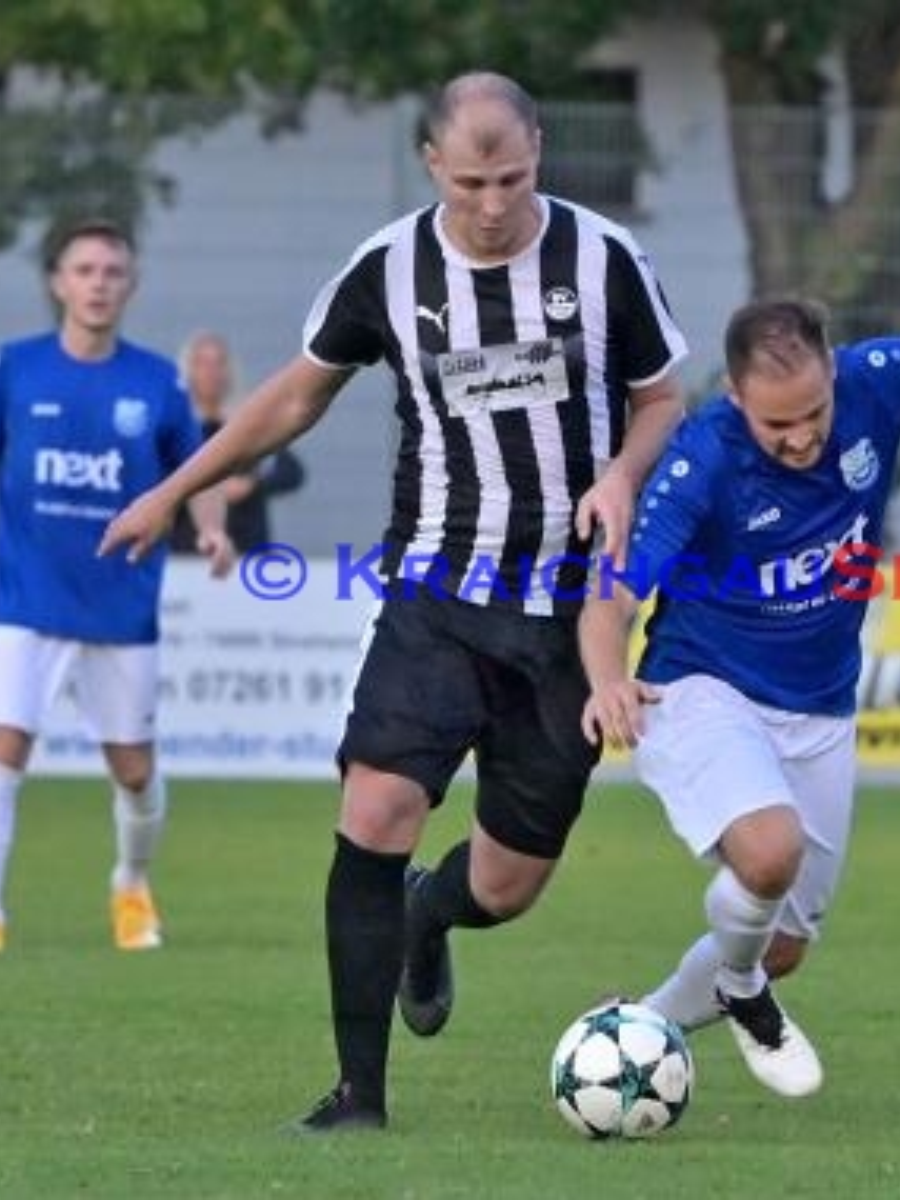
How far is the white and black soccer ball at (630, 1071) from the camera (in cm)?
1732.8
